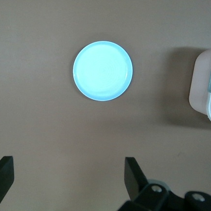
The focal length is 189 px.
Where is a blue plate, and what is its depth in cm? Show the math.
Position in the image: (102, 70)
Edges: (102, 40), (102, 100)
Span in the image = 100 - 40 = 60 px
Physical span ≈ 18.7 cm
Depth = focal length * physical span / span in the image = 189 * 18.7 / 60 = 58.9 cm
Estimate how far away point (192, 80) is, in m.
0.59
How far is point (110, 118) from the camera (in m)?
0.62
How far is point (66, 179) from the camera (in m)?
0.65
